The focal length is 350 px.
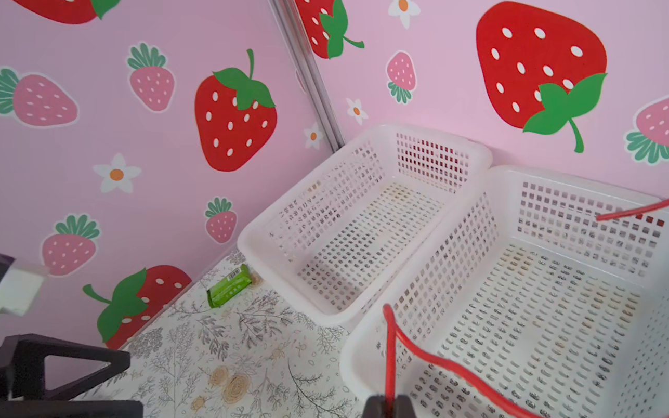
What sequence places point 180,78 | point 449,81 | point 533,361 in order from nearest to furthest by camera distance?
point 533,361
point 449,81
point 180,78

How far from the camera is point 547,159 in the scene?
0.505m

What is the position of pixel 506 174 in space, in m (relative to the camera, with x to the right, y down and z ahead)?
(0.242, -0.045, 0.458)

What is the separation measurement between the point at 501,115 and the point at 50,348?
1.940ft

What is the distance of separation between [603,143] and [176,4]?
0.688 meters

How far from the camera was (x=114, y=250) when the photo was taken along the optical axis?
66.8cm

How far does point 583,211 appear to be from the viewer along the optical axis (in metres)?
0.398

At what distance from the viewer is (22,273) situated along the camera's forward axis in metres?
0.273

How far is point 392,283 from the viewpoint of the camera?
39.6 centimetres

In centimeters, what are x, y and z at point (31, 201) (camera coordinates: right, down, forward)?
(-42.7, -0.8, 58.4)

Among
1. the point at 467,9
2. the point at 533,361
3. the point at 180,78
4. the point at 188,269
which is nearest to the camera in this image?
the point at 533,361

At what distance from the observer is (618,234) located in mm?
375

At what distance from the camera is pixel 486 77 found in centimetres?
50.7

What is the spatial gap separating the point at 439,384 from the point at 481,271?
15.9cm

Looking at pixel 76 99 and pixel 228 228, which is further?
pixel 228 228

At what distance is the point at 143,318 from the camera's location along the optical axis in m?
0.731

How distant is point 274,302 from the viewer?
1.953 feet

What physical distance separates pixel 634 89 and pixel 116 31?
2.366 feet

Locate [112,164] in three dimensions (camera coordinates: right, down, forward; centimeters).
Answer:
(-34.9, -6.7, 63.3)

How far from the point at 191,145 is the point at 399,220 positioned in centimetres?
40.7

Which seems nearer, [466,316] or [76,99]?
[466,316]

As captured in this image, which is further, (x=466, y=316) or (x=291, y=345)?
(x=291, y=345)

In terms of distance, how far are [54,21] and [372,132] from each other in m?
0.474
